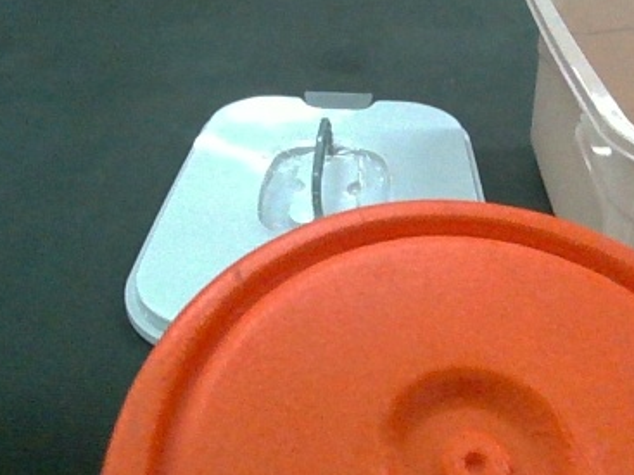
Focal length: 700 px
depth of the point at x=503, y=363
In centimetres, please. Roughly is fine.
Around 8 cm.
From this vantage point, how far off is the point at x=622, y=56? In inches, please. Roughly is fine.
About 22 in from the camera.
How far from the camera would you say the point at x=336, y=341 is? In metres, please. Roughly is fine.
Looks like 0.08 m.
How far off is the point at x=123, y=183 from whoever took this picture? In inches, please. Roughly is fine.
It's about 23 in away.
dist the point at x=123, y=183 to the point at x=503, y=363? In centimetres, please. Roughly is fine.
Straight line: 53 cm.
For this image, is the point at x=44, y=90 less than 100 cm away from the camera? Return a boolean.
true
